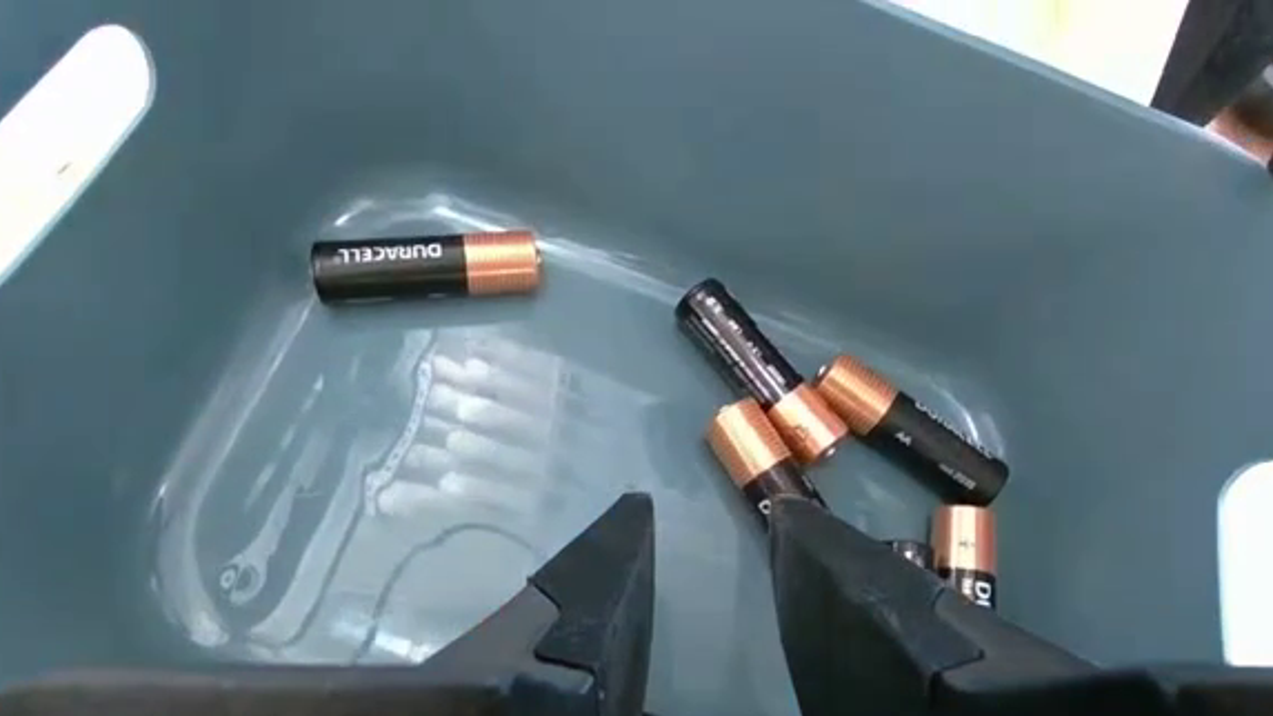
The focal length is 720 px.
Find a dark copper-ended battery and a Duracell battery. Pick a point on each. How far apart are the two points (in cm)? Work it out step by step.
Dark copper-ended battery: at (456, 265), depth ≈ 16.1 cm
Duracell battery: at (891, 421), depth ≈ 16.8 cm
Gap across the image ≈ 10.6 cm
Depth gap = 16.8 − 16.1 = 0.7 cm
Total distance = √(gap across the image² + depth gap²) = √(10.6² + 0.7²) = 10.6 cm
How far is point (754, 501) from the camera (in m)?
0.158
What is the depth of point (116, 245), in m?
0.117
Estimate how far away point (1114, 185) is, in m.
0.136
